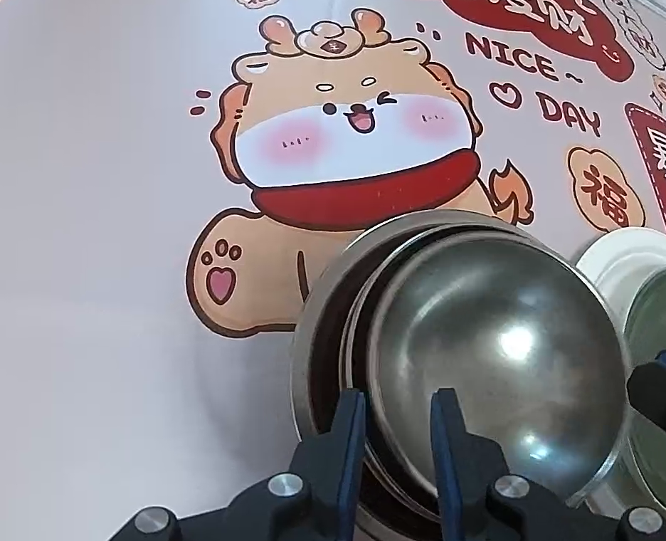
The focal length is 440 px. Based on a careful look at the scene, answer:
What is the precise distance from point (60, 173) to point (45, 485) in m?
0.173

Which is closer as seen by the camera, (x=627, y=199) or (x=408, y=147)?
(x=408, y=147)

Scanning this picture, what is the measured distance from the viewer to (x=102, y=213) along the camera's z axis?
0.219m

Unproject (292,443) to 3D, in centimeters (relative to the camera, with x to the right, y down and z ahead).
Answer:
(-2.0, 8.0, 19.3)

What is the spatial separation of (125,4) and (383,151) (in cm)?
25.6

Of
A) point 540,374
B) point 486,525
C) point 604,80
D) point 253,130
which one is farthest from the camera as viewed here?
point 604,80

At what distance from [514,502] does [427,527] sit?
0.264ft

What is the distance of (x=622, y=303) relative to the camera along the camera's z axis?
0.224 meters

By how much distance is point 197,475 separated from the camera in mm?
180

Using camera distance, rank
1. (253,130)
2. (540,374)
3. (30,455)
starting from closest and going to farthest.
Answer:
1. (540,374)
2. (30,455)
3. (253,130)

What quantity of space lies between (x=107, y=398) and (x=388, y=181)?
0.638ft

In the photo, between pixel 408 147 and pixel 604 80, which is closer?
pixel 408 147

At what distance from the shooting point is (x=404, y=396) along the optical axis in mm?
138

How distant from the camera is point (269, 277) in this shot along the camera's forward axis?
221 mm

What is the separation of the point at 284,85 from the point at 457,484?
0.859 feet

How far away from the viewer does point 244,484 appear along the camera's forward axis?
7.18 inches

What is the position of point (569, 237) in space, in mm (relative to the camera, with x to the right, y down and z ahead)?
(159, -24, 264)

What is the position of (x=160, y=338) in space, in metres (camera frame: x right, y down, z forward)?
(-0.085, 0.032, 0.201)

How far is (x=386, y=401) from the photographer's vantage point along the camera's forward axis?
13.5 cm

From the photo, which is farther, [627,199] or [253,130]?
[627,199]

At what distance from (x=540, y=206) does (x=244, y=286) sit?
0.649 feet

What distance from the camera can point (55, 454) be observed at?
171 millimetres

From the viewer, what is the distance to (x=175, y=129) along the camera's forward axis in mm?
245
